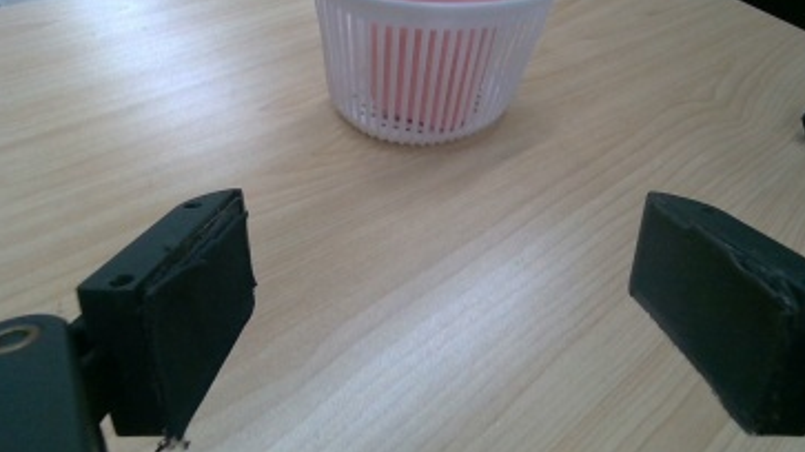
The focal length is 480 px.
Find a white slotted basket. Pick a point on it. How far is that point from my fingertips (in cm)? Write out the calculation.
Where the fingertips would meet: at (455, 232), depth ≈ 11.2 cm
White slotted basket: at (426, 60), depth ≈ 25.2 cm
Forward = object depth − fingertip depth = 25.2 − 11.2 = 14.0 cm
Right of the fingertips ≈ -0.2 cm
Down from the fingertips ≈ -8.8 cm
Total distance = √(forward² + right² + down²) = √(14.0² + (-0.2)² + (-8.8)²) = 16.5 cm
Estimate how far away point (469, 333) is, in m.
0.229
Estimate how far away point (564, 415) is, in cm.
20.9
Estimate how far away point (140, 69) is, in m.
0.332
